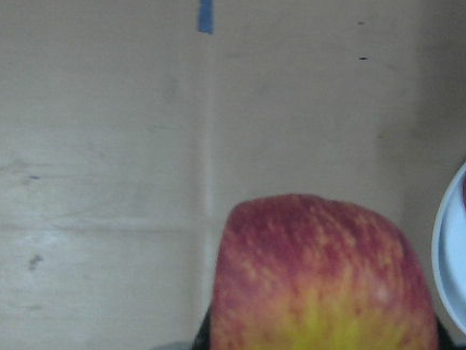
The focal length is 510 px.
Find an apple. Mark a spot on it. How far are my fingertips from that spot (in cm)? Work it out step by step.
Where the fingertips would meet: at (315, 313), depth ≈ 16.0 cm
Apple: at (323, 305), depth ≈ 10.8 cm
Ahead = object depth − fingertip depth = 10.8 − 16.0 = -5.2 cm
Right of the fingertips ≈ -0.2 cm
Down from the fingertips ≈ -2.0 cm
Distance = √(ahead² + right² + down²) = √((-5.2)² + (-0.2)² + (-2.0)²) = 5.6 cm
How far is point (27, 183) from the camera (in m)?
0.350
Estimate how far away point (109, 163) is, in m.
0.350
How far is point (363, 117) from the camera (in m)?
0.351
